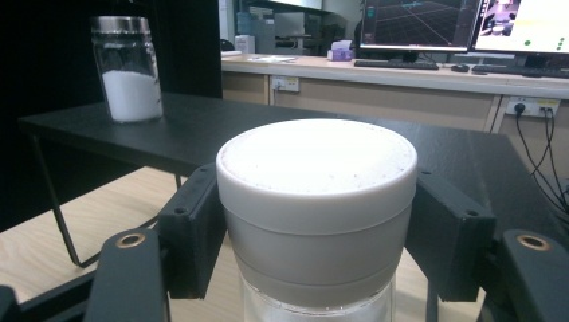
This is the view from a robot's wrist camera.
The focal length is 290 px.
Q1. Is the spot at (239, 244) farther from the camera than the spot at (411, 309), or is it the other way around?
A1. The spot at (411, 309), it's more distant.

Q2. What depth would a depth sensor at the camera report for the spot at (439, 269)?
A2. 7.6 centimetres.

Q3. Quick one: depth of the spot at (548, 97)?
A3. Maybe 121.7 centimetres.

Q4. Camera-to-spot at (287, 152) range?
A4. It's 7.8 centimetres away.

Q5. Using depth, how far is the spot at (411, 309) from the spot at (168, 69)?
A5. Around 146.3 centimetres.

Q6. What depth would a depth sensor at the camera report for the spot at (168, 69)?
A6. The depth is 144.9 centimetres.

Q7. How far back from the lens is the spot at (503, 93)?
A7. The spot at (503, 93) sits about 127.4 centimetres away.

